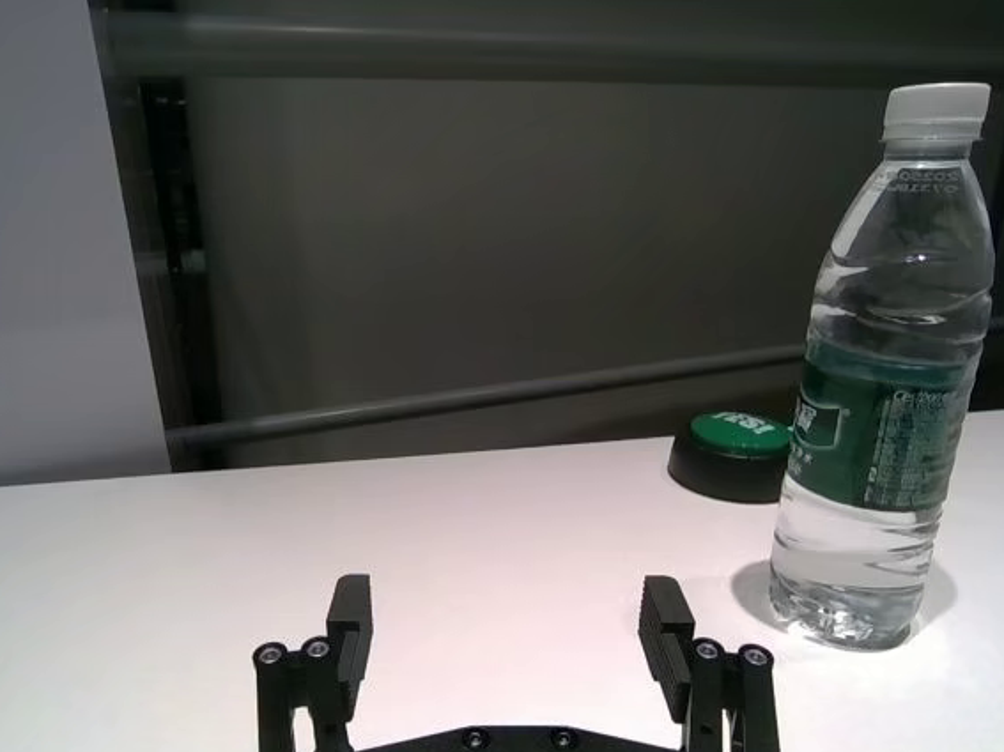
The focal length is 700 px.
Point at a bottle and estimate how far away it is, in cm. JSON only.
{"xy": [903, 303], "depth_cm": 25.7}
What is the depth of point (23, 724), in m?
0.270
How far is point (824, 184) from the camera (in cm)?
107.1
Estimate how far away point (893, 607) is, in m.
0.292
